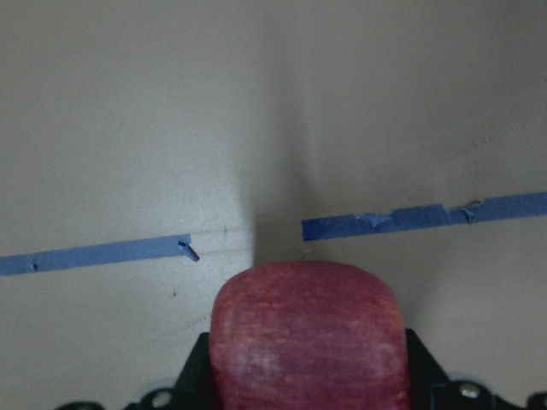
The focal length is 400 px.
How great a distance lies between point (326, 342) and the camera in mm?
122

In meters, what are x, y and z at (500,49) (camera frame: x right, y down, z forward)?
(0.081, -0.056, 0.144)

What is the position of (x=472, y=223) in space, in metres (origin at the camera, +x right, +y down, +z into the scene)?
(0.080, 0.009, 0.163)

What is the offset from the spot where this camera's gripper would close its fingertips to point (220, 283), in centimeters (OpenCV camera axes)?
(-3.8, -2.3, 2.3)

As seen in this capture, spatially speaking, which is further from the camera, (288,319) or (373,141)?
(373,141)

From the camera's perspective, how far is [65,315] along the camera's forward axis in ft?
0.65

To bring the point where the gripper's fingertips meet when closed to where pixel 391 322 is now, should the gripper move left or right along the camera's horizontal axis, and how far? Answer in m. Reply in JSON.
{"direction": "right", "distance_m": 0.026}

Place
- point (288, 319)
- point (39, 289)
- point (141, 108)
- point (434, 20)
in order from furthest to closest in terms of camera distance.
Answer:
point (39, 289) → point (141, 108) → point (434, 20) → point (288, 319)

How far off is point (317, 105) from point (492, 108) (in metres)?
0.07

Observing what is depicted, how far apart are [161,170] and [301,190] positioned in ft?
0.20

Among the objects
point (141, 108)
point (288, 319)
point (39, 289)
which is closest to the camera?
point (288, 319)

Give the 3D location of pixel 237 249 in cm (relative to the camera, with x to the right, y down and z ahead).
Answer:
(-1.9, 2.1, 17.7)

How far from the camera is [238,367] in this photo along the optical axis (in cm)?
12.2

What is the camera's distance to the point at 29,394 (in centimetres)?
21.4

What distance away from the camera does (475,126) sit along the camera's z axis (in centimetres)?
15.3

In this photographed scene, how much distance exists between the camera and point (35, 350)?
0.20 metres

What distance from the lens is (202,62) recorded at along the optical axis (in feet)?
0.52

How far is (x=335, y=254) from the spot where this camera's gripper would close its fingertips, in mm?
42

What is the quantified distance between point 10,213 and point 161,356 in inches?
3.91

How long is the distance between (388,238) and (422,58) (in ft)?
0.24

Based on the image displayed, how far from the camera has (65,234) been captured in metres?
0.18

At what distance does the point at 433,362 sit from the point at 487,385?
0.273 ft

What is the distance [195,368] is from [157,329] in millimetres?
78

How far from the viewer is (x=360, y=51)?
150 millimetres

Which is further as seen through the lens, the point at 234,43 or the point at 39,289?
the point at 39,289

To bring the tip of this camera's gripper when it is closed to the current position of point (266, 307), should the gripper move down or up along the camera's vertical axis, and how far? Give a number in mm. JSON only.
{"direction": "up", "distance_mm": 27}

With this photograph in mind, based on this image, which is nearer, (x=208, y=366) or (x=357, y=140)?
(x=208, y=366)
